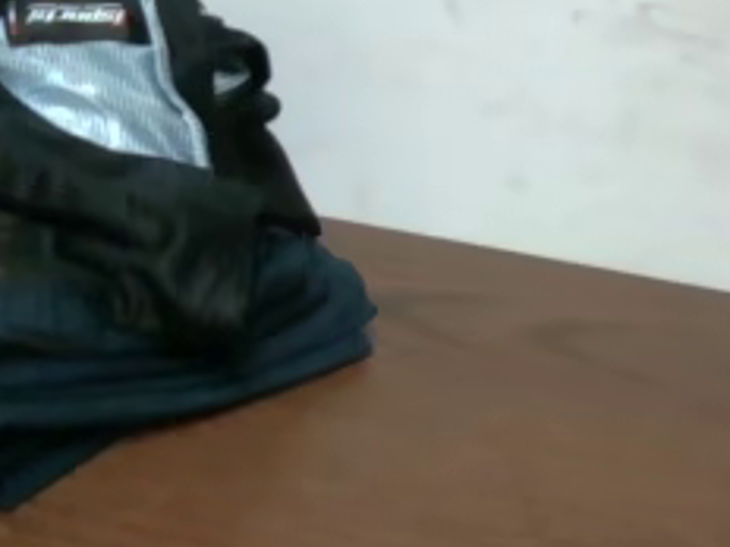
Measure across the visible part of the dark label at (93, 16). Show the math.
Physical span ≈ 5.0 cm
Opposite edges: (7, 19), (142, 15)
Apparent span = √((142 − 7)² + (19 − 15)²) = 135 px
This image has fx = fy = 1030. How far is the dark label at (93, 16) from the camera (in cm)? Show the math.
Distance = focal length × physical span ÷ apparent span = 1030 × 5.0 ÷ 135 = 38.1 cm
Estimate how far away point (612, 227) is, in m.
0.617
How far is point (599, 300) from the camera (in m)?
0.581
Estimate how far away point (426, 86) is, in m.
0.578
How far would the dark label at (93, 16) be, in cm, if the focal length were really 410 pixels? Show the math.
Distance = focal length × physical span ÷ apparent span = 410 × 5.0 ÷ 135 = 15.2 cm
